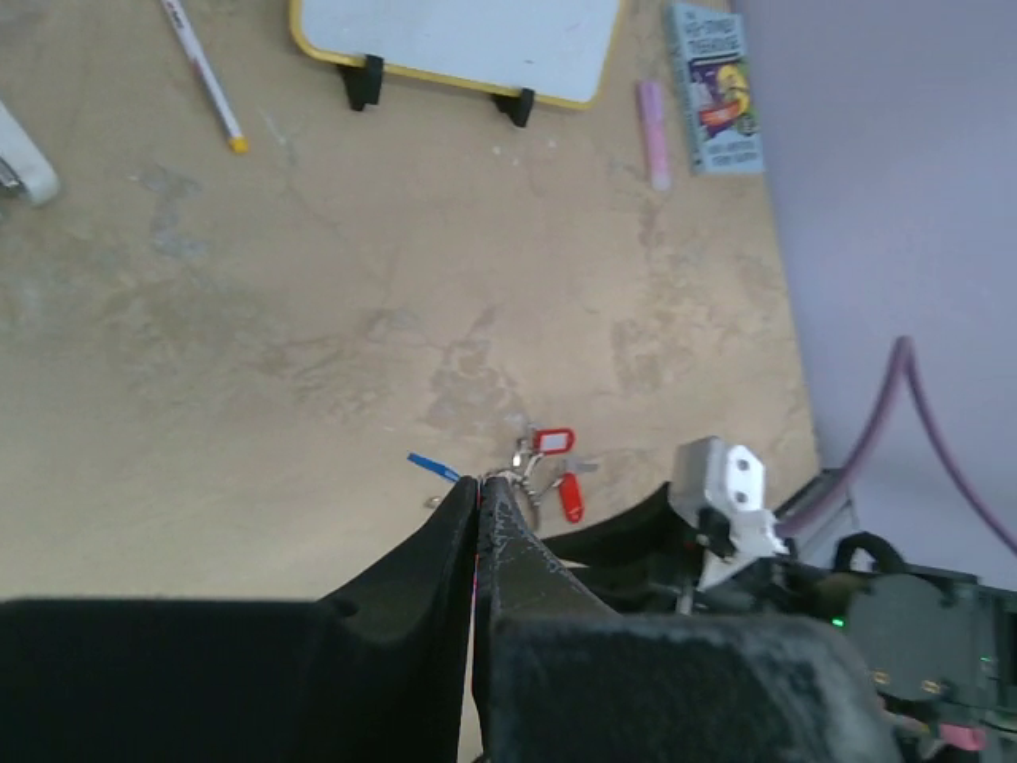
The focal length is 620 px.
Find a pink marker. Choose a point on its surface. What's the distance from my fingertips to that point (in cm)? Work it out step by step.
Where the fingertips would meet: at (482, 491), depth ≈ 14.8 cm
Pink marker: at (652, 96), depth ≈ 66.9 cm
Ahead = object depth - fingertip depth = 66.9 - 14.8 = 52.1 cm
Right of the fingertips ≈ 15.6 cm
Down from the fingertips ≈ -34.1 cm
Distance = √(ahead² + right² + down²) = √(52.1² + 15.6² + (-34.1)²) = 64.2 cm
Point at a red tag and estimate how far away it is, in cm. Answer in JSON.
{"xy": [549, 441], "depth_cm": 54.9}
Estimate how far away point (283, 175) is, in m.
0.414
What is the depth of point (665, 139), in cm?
70.3
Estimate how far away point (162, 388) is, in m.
0.359
